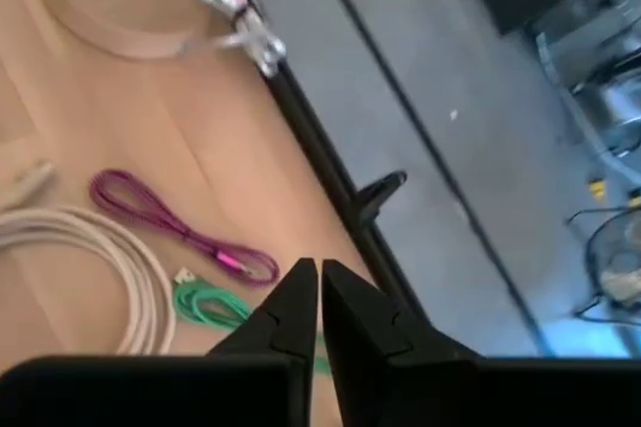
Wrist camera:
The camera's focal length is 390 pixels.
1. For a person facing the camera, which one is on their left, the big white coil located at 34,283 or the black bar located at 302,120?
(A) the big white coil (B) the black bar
(B) the black bar
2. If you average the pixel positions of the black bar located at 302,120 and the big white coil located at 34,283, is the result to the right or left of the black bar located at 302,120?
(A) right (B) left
(B) left
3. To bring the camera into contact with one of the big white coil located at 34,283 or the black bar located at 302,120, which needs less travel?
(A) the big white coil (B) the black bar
(A) the big white coil
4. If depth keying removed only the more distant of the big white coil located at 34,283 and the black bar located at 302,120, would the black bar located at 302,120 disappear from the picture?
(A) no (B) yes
(B) yes
